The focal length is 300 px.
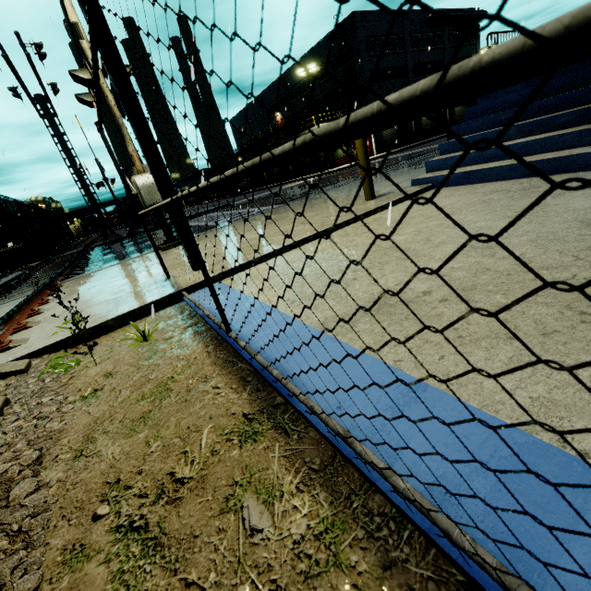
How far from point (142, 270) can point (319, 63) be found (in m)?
46.0

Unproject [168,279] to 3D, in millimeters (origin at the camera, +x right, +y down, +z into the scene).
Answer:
(-1823, -232, 4242)

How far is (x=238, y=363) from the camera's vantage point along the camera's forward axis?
200 cm

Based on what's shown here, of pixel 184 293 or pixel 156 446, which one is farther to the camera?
pixel 184 293

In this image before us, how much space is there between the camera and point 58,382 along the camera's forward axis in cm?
245

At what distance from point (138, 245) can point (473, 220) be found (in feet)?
48.5

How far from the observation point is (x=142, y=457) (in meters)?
1.45

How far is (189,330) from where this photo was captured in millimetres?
2744

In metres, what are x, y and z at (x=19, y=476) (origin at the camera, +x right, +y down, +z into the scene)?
(-1.44, 0.94, 1.54)

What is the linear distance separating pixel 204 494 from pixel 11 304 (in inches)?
296

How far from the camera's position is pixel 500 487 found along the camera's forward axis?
34.9 inches

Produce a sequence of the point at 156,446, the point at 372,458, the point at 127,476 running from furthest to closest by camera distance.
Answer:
the point at 156,446 → the point at 127,476 → the point at 372,458

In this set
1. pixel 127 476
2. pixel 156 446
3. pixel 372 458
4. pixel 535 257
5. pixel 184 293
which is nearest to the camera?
pixel 372 458

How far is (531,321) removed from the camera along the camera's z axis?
1.52 metres

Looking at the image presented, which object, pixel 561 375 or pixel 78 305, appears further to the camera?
pixel 78 305

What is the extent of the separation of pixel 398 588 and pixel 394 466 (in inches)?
12.4

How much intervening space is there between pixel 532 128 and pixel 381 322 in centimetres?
541

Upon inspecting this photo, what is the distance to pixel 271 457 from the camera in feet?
4.11

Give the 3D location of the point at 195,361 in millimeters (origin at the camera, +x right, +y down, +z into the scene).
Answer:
(-738, 487, 2178)

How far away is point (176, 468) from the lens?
52.5 inches

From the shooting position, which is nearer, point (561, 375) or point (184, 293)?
point (561, 375)

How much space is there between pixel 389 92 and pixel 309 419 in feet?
152

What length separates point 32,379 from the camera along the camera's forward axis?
259cm
